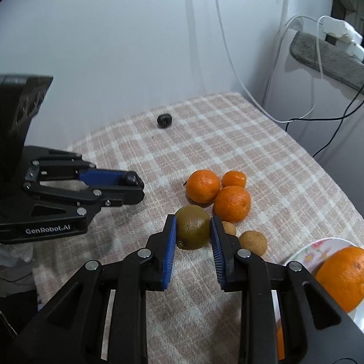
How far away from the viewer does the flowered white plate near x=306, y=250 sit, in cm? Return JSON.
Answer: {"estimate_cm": 12}
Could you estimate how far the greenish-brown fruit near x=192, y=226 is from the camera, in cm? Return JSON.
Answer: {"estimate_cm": 12}
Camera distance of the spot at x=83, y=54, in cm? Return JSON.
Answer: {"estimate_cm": 17}
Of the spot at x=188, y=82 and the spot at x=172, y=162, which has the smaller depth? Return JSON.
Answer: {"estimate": "spot at x=172, y=162"}
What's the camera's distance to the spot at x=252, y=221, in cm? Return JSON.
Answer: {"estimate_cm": 18}
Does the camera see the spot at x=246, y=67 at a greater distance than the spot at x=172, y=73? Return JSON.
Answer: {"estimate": true}
